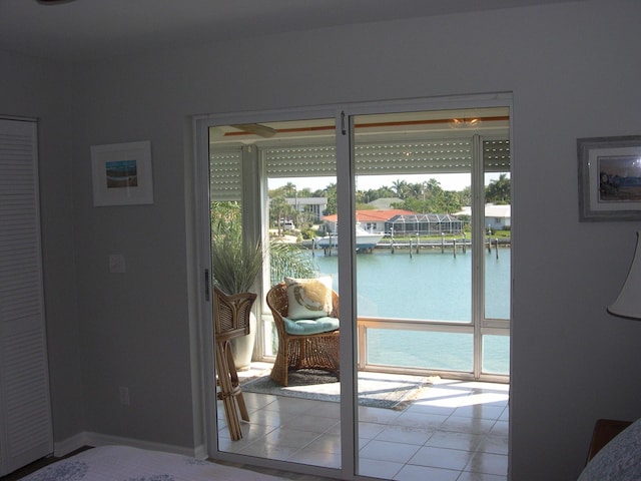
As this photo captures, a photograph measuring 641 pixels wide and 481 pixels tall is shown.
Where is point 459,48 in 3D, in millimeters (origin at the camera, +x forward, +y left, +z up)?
(3172, -683, 944)

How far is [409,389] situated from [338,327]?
51cm

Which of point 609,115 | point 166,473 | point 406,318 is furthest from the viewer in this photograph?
point 406,318

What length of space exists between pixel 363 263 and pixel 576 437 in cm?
136

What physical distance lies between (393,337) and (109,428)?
199 centimetres

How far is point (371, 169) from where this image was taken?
11.3 feet

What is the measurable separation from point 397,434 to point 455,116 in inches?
69.1

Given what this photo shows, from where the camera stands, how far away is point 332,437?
3.65 meters

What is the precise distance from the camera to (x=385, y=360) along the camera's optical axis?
355cm

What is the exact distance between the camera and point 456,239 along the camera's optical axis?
3.35 m

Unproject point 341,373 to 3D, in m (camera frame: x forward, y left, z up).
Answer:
(3.56, -0.11, -0.73)

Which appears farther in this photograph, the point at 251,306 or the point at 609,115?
the point at 251,306

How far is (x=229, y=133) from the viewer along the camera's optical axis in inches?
148

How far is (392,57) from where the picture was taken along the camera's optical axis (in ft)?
10.8

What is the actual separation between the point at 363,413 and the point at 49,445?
1.98 meters

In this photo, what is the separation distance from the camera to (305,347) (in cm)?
365

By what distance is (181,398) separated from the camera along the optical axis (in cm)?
391

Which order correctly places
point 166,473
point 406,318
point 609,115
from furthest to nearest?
1. point 406,318
2. point 609,115
3. point 166,473

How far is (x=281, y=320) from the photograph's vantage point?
3.70 m

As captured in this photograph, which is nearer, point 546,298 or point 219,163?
point 546,298

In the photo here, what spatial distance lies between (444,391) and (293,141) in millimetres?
1594

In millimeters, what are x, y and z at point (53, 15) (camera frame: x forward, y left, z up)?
(3057, 1266, 1067)

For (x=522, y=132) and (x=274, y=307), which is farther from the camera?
(x=274, y=307)
